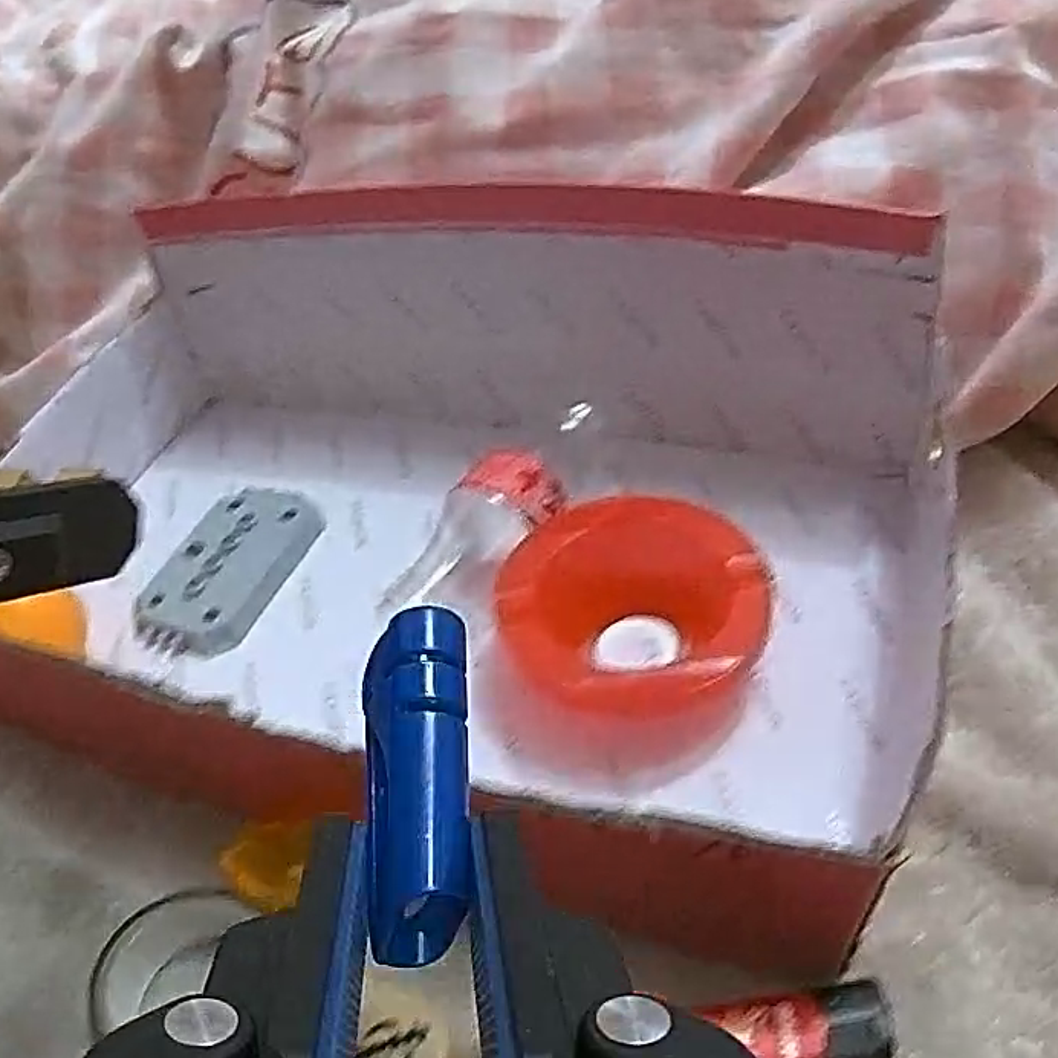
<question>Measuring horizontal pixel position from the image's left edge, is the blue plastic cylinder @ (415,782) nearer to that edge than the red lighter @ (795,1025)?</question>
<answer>yes</answer>
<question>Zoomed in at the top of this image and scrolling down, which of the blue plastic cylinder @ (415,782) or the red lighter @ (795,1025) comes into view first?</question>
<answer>the blue plastic cylinder</answer>
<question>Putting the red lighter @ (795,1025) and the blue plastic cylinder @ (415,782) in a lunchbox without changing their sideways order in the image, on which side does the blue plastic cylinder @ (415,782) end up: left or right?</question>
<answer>left</answer>
